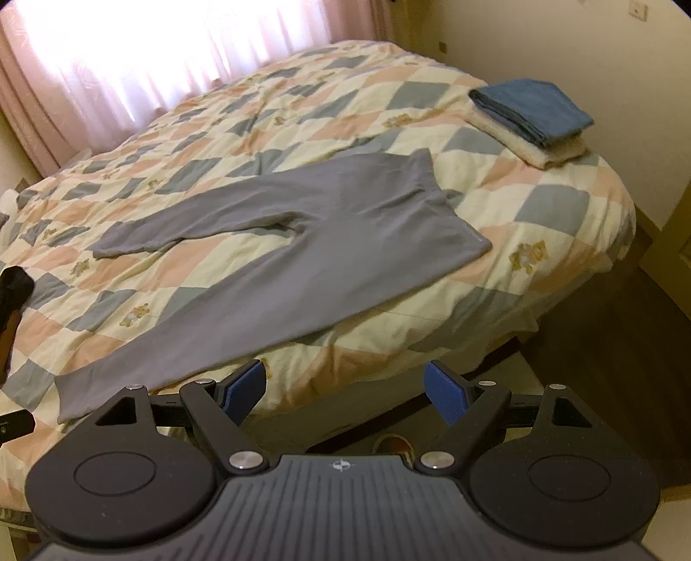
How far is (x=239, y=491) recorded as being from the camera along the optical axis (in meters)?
0.05

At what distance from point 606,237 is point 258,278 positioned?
2.196ft

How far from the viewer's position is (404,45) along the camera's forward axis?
1852 mm

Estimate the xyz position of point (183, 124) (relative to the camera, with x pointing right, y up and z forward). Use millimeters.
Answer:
(-638, 655, 1054)

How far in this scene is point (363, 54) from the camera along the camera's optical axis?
3.687 feet

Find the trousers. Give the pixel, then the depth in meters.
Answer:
(302, 242), 0.528 meters

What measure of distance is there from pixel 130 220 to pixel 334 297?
677 mm

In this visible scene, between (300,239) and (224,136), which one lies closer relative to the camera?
(300,239)

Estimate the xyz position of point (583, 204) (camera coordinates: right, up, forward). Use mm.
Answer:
(465, 163, 482)

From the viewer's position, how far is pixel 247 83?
3.715 ft

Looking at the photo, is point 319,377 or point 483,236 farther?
point 483,236

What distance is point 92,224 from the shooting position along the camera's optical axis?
783mm

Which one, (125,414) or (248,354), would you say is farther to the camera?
(248,354)

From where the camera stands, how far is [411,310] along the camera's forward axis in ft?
1.45

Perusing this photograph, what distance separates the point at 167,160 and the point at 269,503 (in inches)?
44.14

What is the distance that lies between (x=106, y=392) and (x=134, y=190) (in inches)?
26.82

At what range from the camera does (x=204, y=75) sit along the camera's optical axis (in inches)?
61.87

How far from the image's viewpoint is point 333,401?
54.2cm
